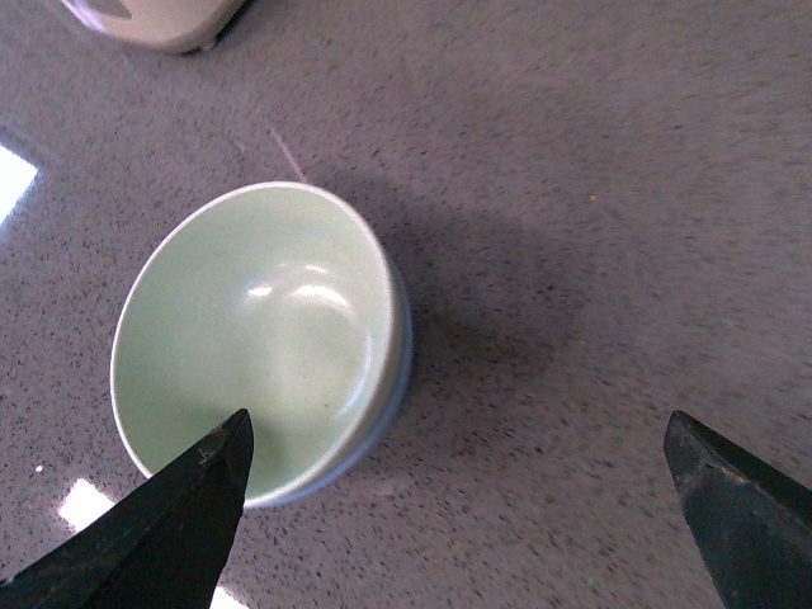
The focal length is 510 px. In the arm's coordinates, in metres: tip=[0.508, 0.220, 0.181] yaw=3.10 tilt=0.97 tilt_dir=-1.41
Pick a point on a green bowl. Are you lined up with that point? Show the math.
Green bowl: pixel (267, 310)
Going straight down, the gripper lands at: (507, 486)
Gap right in the picture ≈ -0.121 m
Gap up in the picture ≈ 0.089 m
Picture right, in the arm's axes = (cos(yaw), sin(yaw)) = (cos(3.10), sin(3.10)) = (-0.999, 0.042)
Picture up, in the arm's axes = (-sin(yaw), cos(yaw)) = (-0.042, -0.999)
Move = gap right * picture right + gap up * picture up = -0.121 * (-0.999, 0.042) + 0.089 * (-0.042, -0.999) = (0.117, -0.094) m
Target = tip + move = (0.508, 0.220) + (0.117, -0.094) = (0.625, 0.126) m
Distance to move = sqrt(0.117^2 + (-0.094)^2) = 0.150 m
Lined up (within 0.02 m)? 0.150 >= 0.02, so no
